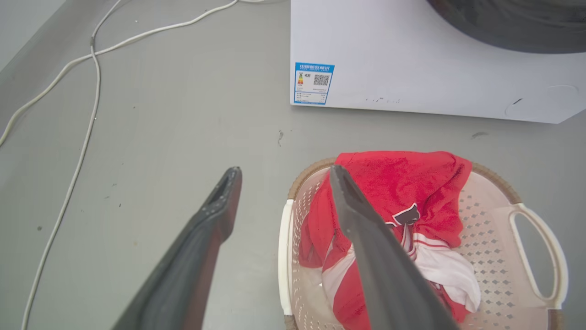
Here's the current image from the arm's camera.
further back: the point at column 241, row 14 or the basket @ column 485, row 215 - the point at column 241, row 14
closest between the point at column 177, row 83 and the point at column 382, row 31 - the point at column 382, row 31
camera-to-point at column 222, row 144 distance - 0.508 m
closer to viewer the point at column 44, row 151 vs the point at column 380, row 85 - the point at column 380, row 85
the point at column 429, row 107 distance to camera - 0.475 m
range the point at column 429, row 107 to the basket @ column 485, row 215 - 0.254 m
